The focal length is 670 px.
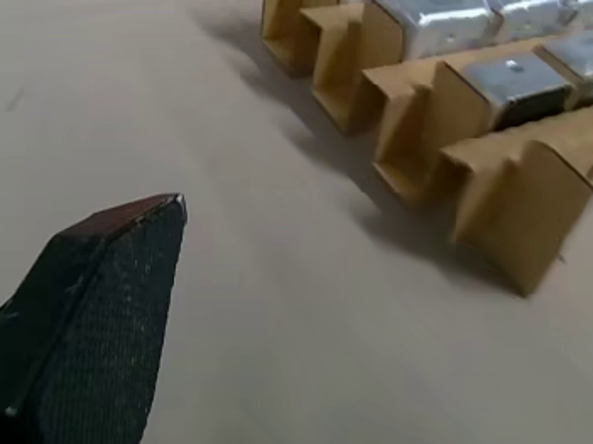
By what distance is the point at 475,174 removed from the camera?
20.2cm

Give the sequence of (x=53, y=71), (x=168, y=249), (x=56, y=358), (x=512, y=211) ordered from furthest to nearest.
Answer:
(x=53, y=71), (x=512, y=211), (x=168, y=249), (x=56, y=358)

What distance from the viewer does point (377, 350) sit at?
0.186 m

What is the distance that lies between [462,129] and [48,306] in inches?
7.24

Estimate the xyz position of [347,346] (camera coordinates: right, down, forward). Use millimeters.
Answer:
(14, 34, 185)

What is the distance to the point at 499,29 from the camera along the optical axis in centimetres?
25.9

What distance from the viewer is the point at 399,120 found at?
236mm

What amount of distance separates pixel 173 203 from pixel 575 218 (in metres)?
0.136

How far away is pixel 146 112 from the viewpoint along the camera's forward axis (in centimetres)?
24.5

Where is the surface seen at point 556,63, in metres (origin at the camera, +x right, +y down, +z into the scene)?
(0.097, -0.059, 0.239)

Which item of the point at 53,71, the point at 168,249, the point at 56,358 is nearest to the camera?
the point at 56,358

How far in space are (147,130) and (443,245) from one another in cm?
11.0

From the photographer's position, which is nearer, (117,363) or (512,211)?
(117,363)

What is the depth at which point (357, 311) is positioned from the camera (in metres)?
0.195

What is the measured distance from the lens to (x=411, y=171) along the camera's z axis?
243 millimetres

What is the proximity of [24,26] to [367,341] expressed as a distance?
19.0 centimetres

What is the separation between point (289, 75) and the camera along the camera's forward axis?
11.06 inches

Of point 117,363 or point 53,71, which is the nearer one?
point 117,363

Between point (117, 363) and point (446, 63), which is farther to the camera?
point (446, 63)

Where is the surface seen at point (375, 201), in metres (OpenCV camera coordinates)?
(0.028, -0.007, 0.234)

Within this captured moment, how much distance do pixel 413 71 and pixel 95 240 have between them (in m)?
0.185

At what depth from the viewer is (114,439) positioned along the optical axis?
0.251 feet

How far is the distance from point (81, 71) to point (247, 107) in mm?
63
